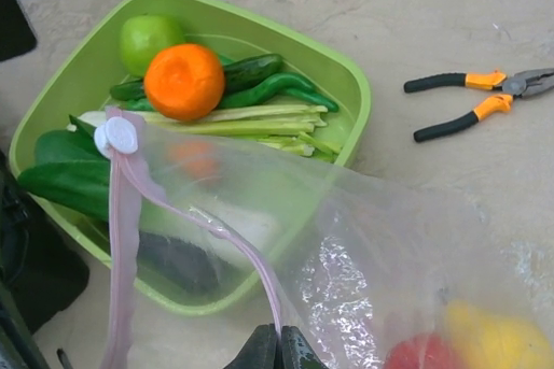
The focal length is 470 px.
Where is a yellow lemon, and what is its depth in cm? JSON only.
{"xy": [501, 345], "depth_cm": 35.2}
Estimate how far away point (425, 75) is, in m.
0.486
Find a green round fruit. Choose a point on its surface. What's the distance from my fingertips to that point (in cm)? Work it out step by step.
Where the fingertips would meet: pixel (278, 335), depth ≈ 14.6 cm
Green round fruit: pixel (149, 33), depth ≈ 51.8 cm
Ahead = object depth - fingertip depth = 51.8 - 14.6 = 37.2 cm
Right of the fingertips ≈ -15.0 cm
Down from the fingertips ≈ -24.3 cm
Total distance = √(ahead² + right² + down²) = √(37.2² + (-15.0)² + (-24.3)²) = 46.9 cm
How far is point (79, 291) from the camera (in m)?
0.512
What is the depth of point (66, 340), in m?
0.503
